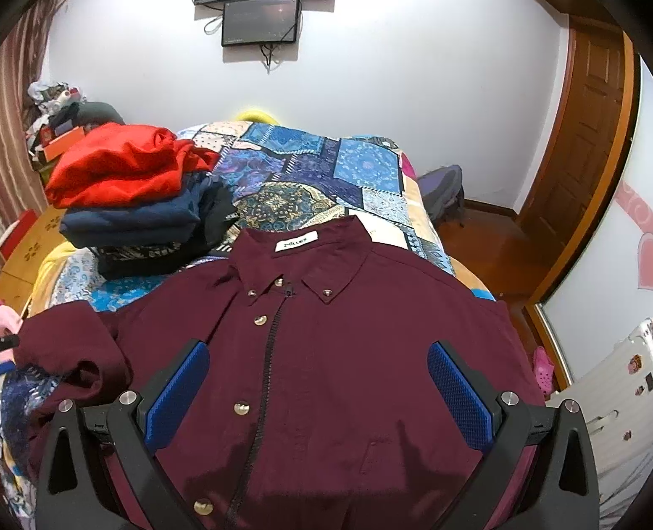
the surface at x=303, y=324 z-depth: 23.3 cm
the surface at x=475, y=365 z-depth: 22.0 cm
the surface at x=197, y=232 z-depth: 38.2 cm
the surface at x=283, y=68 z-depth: 107.9 cm
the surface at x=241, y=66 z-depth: 103.8 cm
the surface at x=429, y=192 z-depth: 135.5 cm
